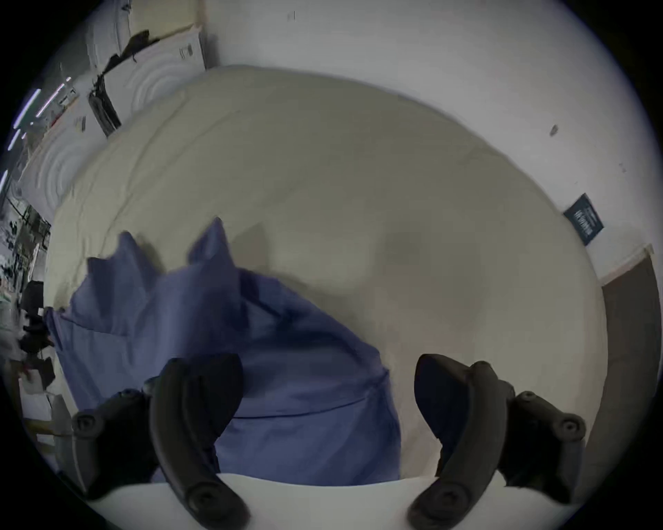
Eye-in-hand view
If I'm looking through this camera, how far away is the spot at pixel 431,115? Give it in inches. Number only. 14.2
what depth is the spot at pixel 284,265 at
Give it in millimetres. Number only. 150
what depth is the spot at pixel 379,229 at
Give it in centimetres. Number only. 17.3
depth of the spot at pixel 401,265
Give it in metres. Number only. 0.159
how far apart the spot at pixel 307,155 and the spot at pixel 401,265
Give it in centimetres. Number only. 17.0
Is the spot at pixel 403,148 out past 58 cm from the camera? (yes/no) No.
